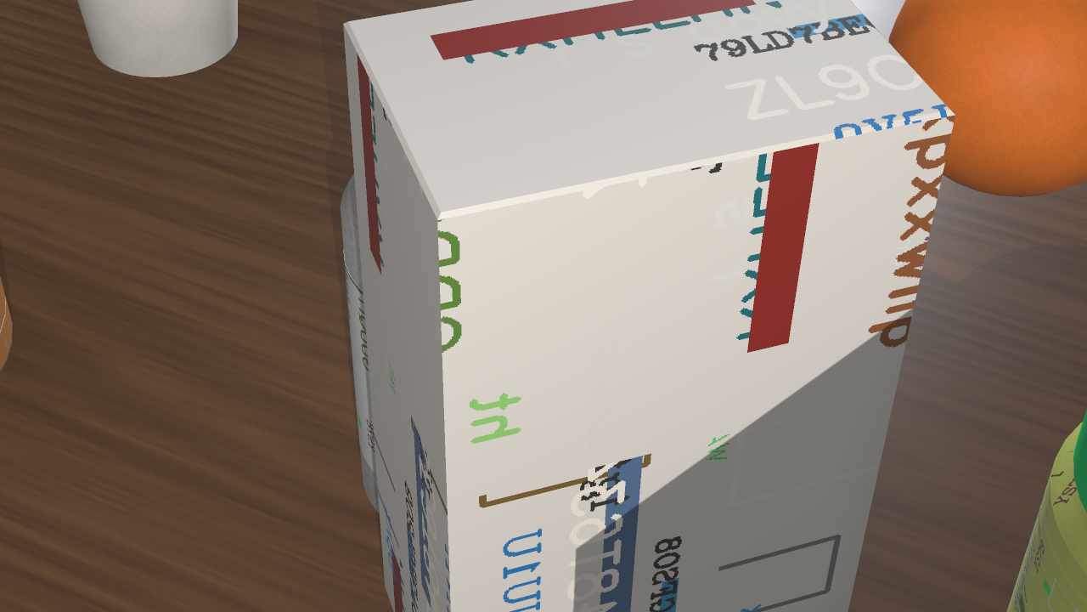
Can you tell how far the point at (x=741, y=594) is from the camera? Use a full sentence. In camera coordinates, the point at (x=741, y=594) has a depth of 0.361 meters.
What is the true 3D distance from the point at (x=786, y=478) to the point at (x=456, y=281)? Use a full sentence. The segment joining the point at (x=786, y=478) and the point at (x=456, y=281) has a length of 0.099 meters.
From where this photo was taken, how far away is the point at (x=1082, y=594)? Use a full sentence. In camera coordinates, the point at (x=1082, y=594) has a depth of 0.303 meters.
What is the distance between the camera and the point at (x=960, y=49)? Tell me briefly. The scene depth at the point at (x=960, y=49) is 0.495 meters.
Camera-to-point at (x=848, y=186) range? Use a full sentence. The distance from the camera to the point at (x=848, y=186) is 0.292 meters.
